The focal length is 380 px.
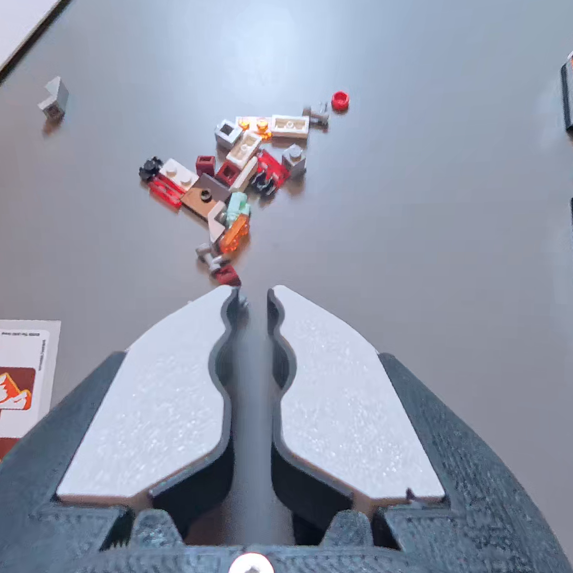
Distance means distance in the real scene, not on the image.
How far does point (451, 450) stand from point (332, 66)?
0.579 ft

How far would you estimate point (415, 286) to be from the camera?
160mm

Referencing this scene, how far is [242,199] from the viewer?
160 millimetres

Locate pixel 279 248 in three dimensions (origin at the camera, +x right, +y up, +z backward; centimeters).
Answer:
(-0.4, 1.5, -16.2)

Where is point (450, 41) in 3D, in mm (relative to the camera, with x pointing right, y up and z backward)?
(74, 112, -195)

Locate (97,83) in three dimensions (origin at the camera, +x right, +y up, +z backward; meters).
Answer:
(-0.090, 0.094, -0.181)

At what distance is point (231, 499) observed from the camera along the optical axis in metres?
0.132

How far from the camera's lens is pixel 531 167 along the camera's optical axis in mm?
178

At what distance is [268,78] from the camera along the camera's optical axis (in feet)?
0.611

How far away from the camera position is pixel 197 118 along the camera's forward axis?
0.178m

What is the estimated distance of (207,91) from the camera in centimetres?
18.3

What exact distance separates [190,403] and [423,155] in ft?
0.493

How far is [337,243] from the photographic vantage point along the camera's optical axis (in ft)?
0.537

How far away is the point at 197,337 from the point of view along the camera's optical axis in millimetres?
98
